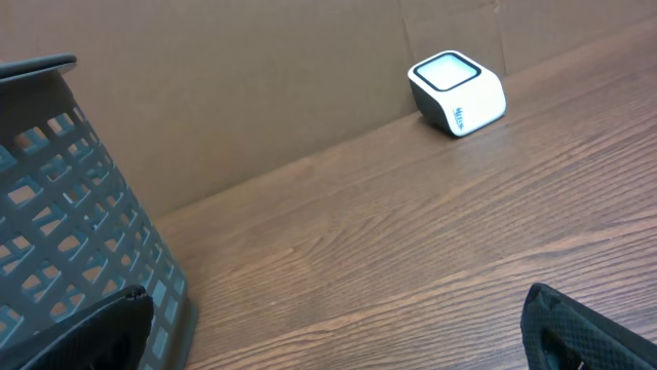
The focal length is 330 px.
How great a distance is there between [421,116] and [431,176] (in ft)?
0.63

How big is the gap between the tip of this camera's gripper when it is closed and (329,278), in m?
0.26

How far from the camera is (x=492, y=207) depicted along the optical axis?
1.103 ft

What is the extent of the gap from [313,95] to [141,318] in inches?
21.56

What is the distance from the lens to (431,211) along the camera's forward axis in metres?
0.37

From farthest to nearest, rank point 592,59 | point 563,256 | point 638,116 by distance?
1. point 592,59
2. point 638,116
3. point 563,256

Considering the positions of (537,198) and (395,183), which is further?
(395,183)

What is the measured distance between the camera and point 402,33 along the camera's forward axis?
0.54 m

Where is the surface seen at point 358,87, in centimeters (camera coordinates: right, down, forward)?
(5.1, -17.2, 58.7)

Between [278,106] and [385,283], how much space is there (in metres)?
0.40

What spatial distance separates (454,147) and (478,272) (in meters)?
0.22

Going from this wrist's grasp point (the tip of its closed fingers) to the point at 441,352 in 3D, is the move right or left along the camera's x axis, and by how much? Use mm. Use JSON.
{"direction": "right", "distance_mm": 82}

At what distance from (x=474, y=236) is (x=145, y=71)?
575 mm

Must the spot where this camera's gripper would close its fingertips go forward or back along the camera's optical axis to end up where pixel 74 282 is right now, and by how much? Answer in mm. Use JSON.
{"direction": "forward", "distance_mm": 121}

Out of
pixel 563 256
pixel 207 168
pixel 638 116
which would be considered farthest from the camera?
pixel 207 168

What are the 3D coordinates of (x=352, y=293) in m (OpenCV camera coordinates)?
(0.022, 0.102, 0.316)

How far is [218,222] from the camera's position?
551mm

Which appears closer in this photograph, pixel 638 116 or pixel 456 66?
pixel 638 116

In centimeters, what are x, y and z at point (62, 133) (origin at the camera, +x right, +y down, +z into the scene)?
(-20.6, -4.0, 25.3)

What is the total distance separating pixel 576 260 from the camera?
0.26m

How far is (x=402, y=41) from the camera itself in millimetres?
550

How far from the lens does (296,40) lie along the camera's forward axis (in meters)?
0.55

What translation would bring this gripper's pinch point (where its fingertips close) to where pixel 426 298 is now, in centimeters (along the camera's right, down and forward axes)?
(8.3, 6.1, 18.5)

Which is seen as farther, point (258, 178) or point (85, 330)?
point (258, 178)

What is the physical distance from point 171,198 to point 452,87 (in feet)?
1.90

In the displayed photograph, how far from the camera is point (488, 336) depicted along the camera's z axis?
23.5cm

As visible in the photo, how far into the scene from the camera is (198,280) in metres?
0.43
